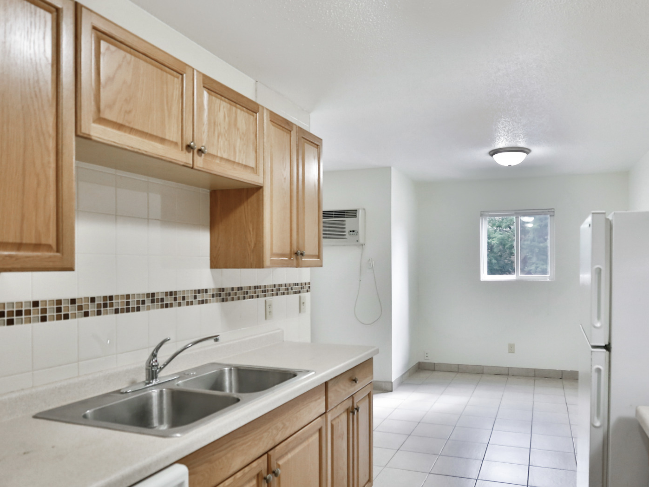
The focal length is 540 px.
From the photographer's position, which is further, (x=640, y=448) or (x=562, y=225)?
(x=562, y=225)

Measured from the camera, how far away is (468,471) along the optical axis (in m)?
3.29

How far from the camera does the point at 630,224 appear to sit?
2.10 meters

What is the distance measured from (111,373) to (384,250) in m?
3.53

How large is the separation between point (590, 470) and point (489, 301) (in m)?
3.68

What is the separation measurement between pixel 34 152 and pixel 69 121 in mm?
145

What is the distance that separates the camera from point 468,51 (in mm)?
2469

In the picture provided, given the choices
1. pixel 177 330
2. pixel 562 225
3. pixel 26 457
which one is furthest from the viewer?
pixel 562 225

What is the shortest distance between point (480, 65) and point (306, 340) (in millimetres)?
1894

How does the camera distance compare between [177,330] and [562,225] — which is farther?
[562,225]

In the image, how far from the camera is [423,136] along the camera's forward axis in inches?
160

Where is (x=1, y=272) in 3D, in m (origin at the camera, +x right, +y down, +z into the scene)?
(-0.89, 0.08, 1.60)

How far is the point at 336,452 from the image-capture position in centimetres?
251

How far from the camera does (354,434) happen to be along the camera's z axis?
2701 mm

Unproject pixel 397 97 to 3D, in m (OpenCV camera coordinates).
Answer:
(0.43, -0.85, 3.16)

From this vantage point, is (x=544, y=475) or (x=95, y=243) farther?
(x=544, y=475)

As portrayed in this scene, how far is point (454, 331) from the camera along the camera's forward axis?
600cm

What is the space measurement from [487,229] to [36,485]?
534cm

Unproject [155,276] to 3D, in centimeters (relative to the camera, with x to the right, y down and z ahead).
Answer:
(-71, 14, 239)

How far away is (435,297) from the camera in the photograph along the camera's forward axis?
20.0 feet

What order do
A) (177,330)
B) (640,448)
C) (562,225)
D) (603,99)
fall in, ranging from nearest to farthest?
(640,448) < (177,330) < (603,99) < (562,225)

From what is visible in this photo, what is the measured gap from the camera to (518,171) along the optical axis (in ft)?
17.7

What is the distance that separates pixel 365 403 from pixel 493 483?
980 millimetres
